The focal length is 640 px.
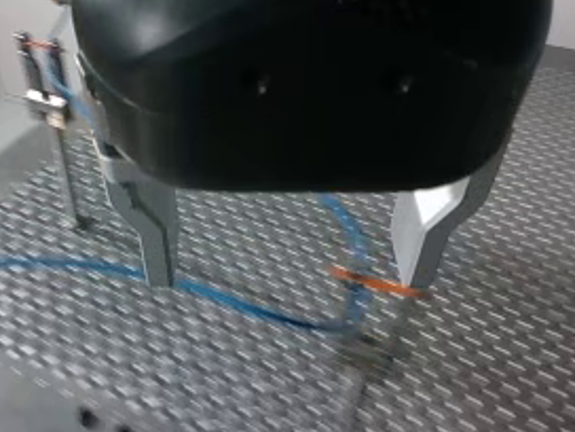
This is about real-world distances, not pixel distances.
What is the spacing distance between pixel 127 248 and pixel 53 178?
12.5 cm

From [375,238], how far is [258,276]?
10.7 centimetres

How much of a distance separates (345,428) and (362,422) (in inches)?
0.48

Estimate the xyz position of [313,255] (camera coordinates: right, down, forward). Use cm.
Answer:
(2.1, 3.2, 52.3)

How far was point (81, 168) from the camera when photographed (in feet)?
1.962

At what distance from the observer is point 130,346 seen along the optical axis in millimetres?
444

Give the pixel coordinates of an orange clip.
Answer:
(377,282)

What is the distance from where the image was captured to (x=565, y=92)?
736 millimetres

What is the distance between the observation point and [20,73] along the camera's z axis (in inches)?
73.68

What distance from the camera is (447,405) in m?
0.424

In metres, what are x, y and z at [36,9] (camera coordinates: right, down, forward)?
(-0.670, -0.552, 1.699)

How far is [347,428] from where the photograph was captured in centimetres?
40.4

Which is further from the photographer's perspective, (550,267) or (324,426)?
(550,267)

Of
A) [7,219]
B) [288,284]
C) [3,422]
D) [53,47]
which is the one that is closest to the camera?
[3,422]

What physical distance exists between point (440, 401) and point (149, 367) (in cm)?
19.5

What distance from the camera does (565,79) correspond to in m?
0.759

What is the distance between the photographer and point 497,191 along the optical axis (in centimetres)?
59.7
